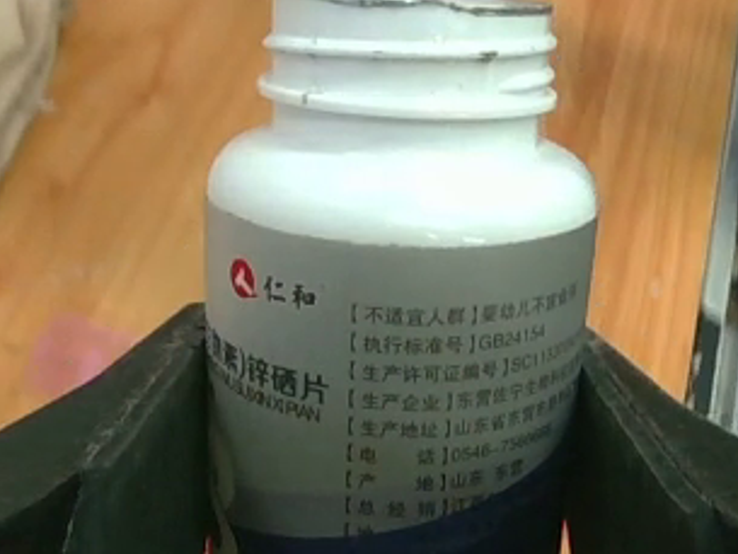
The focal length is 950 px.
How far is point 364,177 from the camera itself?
0.330 ft

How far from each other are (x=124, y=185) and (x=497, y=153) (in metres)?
0.304

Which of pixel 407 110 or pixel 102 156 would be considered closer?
pixel 407 110

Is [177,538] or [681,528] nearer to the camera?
[681,528]

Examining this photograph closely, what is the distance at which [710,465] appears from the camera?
8.9cm

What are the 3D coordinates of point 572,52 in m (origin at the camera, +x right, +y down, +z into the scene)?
(0.098, -0.109, 0.448)

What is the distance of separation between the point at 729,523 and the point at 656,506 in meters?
0.017

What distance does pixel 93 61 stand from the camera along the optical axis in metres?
0.416

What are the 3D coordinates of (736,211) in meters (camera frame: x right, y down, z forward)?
(0.162, -0.029, 0.410)

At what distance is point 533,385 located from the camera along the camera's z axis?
4.33 inches

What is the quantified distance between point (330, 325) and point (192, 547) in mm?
41

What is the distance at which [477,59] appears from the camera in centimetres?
10.0

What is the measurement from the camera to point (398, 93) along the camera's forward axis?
0.101 metres

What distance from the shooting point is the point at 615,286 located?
0.382m

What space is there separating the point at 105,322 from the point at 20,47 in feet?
0.399

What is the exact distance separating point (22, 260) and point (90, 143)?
0.196ft

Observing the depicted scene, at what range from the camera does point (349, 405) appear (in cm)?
10.6

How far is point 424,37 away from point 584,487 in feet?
0.201

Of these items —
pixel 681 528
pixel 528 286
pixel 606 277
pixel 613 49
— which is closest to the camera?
pixel 681 528

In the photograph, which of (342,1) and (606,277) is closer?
(342,1)

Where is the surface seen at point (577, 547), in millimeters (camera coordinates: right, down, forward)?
(28, 36, 126)

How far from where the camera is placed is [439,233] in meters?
0.098

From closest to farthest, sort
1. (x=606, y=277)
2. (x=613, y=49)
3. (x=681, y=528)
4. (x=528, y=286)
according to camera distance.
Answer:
(x=681, y=528), (x=528, y=286), (x=606, y=277), (x=613, y=49)
